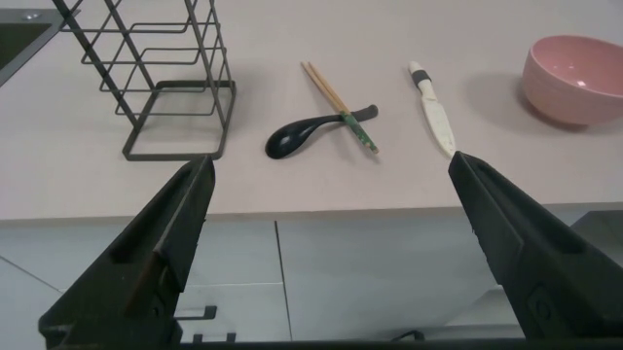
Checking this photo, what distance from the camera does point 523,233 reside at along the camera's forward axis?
0.086m

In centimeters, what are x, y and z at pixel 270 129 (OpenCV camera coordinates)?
(-5.2, -6.3, 41.5)

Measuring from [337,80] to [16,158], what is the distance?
0.429 m

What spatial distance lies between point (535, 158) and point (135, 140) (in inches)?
19.80

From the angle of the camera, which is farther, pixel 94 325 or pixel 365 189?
pixel 365 189

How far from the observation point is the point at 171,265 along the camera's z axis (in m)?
0.085

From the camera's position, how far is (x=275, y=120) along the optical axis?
1.399 ft

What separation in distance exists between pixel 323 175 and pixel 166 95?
26.0cm

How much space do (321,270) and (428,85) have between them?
1.085 ft

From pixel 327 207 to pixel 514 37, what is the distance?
56.4 cm

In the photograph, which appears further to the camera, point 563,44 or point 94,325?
point 563,44

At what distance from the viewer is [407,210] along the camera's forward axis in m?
0.346

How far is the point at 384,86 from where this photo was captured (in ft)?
1.596

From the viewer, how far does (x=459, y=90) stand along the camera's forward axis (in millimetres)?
488

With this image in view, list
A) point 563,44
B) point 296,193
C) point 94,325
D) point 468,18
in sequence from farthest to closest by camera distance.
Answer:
1. point 468,18
2. point 563,44
3. point 296,193
4. point 94,325

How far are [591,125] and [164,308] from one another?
58.2 centimetres

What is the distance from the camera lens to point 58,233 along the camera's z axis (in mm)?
363

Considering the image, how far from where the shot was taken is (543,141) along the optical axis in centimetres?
42.3

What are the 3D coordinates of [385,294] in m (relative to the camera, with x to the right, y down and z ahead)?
(0.155, 0.237, 0.653)

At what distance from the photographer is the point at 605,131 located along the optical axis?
1.451ft

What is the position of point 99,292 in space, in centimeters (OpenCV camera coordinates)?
(-4.6, 2.5, 6.9)

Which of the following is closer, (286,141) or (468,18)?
(286,141)

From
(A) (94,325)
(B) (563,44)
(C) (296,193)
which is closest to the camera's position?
(A) (94,325)
